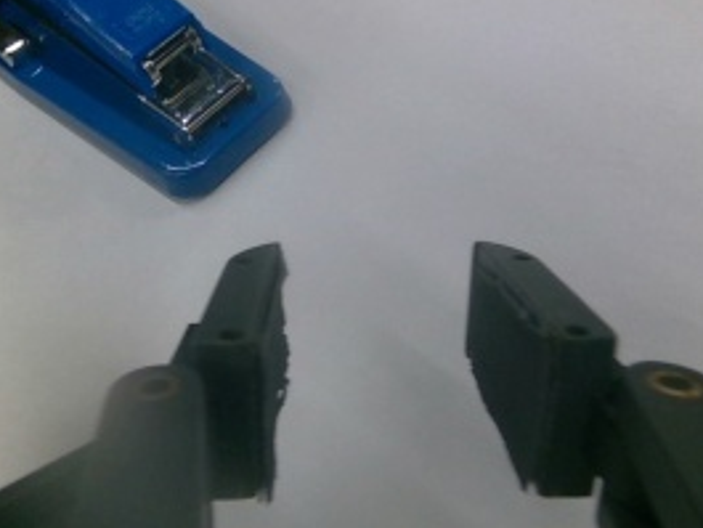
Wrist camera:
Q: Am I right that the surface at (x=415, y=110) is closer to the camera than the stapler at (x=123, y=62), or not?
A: no
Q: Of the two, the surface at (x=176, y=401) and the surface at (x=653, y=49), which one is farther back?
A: The surface at (x=653, y=49), by depth.
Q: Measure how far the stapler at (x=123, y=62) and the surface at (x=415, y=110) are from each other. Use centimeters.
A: Estimated: 8.6 cm.
